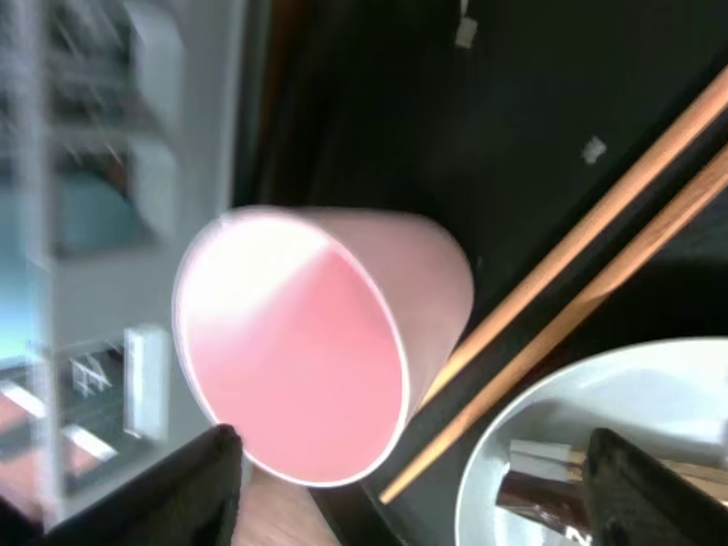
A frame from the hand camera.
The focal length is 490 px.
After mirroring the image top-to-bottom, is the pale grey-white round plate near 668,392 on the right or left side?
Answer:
right
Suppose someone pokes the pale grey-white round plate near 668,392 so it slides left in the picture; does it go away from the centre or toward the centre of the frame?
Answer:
toward the centre
